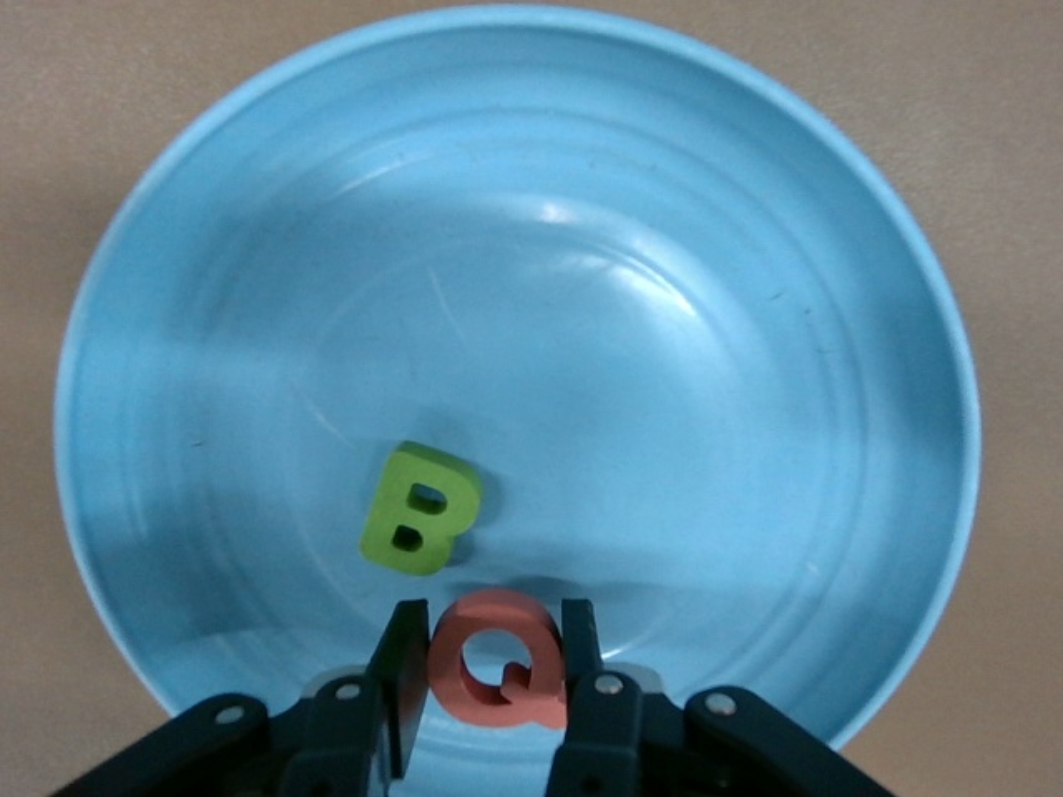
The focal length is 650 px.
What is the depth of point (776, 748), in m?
0.097
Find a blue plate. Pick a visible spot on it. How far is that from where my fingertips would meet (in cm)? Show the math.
Where the fingertips would meet: at (492, 635), depth ≈ 16.4 cm
Blue plate: at (198, 299), depth ≈ 13.7 cm
Forward = object depth - fingertip depth = 13.7 - 16.4 = -2.7 cm
Right of the fingertips ≈ -6.2 cm
Down from the fingertips ≈ -8.2 cm
Distance = √(forward² + right² + down²) = √((-2.7)² + (-6.2)² + (-8.2)²) = 10.6 cm
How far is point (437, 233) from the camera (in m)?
0.144
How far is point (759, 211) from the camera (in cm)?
13.5
